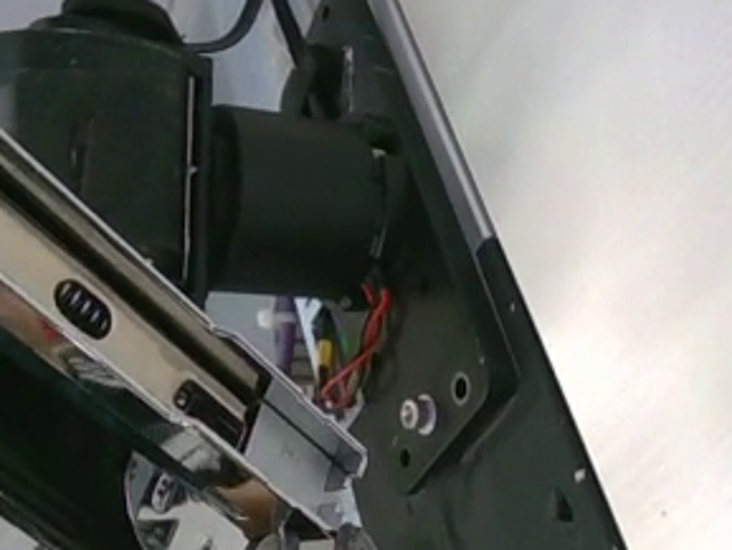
As far as I can tell, point 16,236 is 19 cm from the camera.
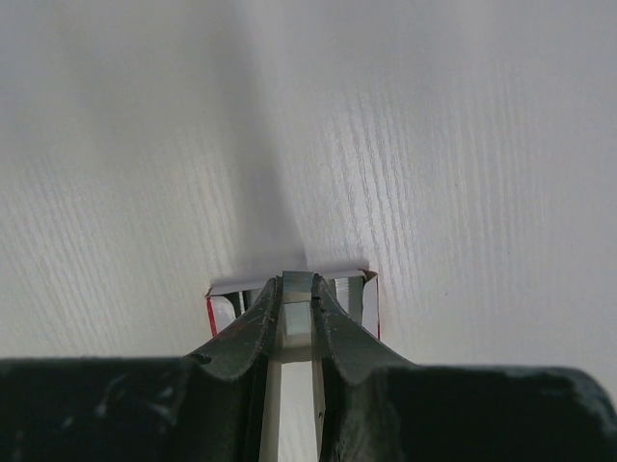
As far as I can tell, point 468,87 is 15 cm from the camera.
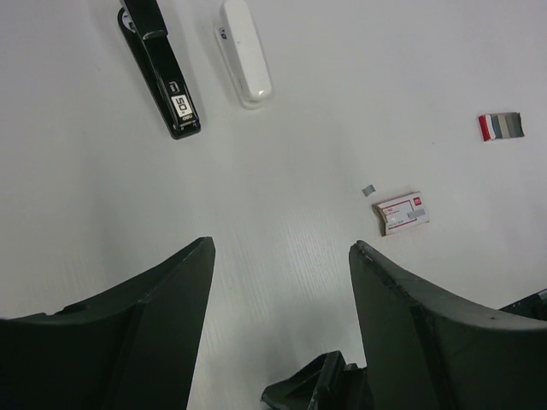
As far as I can tell, point 185,178 is 34 cm from the camera.
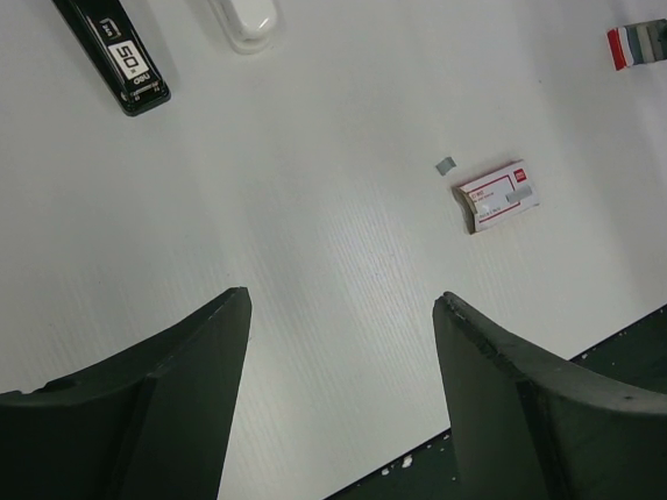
As far as I can tell, point 5,225 is 27 cm from the camera.
